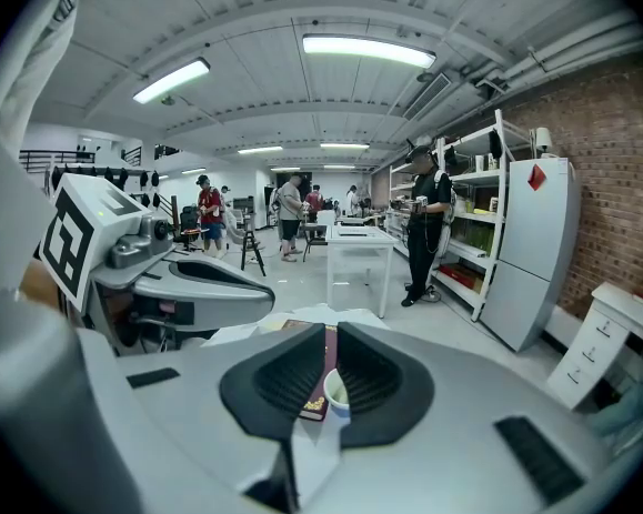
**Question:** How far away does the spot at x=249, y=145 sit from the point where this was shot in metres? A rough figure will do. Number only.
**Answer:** 4.1

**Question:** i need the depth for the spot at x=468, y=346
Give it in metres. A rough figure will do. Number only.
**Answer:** 1.0

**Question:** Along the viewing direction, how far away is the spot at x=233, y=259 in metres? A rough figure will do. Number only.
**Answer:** 3.1

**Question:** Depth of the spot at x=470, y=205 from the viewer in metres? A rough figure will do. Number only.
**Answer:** 1.4

